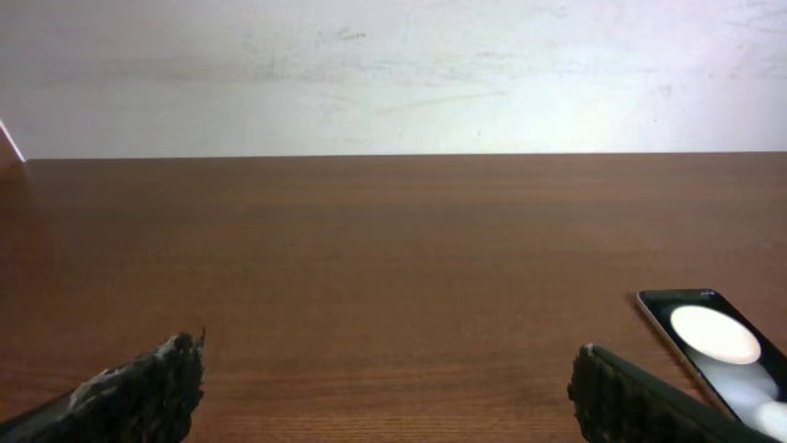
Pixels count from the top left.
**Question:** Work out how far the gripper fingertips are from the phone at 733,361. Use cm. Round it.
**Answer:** 32 cm

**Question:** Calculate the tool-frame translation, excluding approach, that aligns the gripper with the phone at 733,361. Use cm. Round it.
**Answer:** 25 cm to the right, 14 cm down

